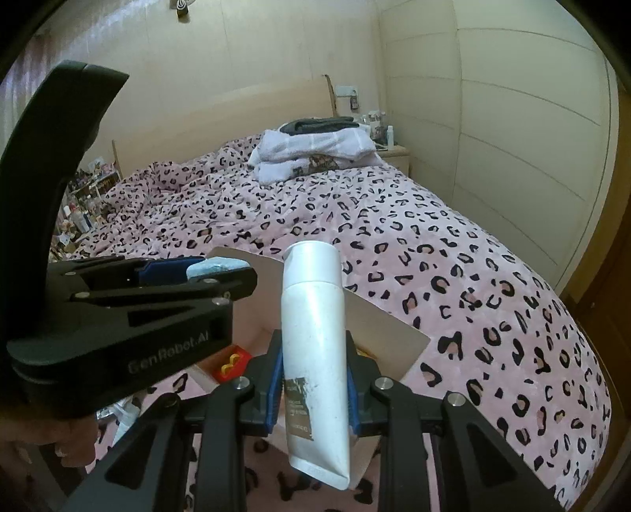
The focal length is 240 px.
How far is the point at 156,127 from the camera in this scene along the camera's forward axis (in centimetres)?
118.8

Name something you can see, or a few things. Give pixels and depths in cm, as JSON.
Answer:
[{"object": "white tube", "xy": [314, 335], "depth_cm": 9.0}]

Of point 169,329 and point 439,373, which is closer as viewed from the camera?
point 169,329

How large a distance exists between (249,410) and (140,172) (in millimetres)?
1499

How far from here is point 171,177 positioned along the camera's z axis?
0.945 metres

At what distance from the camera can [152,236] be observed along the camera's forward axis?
2.268 feet

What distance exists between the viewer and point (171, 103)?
3.715 ft

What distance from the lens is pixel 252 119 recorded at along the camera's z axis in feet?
4.422

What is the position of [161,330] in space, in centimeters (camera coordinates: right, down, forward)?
(-4.1, 1.6, 5.5)

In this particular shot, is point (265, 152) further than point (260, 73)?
No

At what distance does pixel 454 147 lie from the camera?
3.313 ft

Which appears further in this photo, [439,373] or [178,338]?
[439,373]

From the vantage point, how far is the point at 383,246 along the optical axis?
0.472 meters

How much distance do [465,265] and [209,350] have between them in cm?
46.2

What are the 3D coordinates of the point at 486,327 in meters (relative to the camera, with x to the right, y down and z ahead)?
(0.270, 0.086, 0.293)

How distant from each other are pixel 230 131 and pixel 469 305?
64.22 inches

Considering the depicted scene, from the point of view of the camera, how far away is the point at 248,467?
209mm

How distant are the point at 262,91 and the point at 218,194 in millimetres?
1000
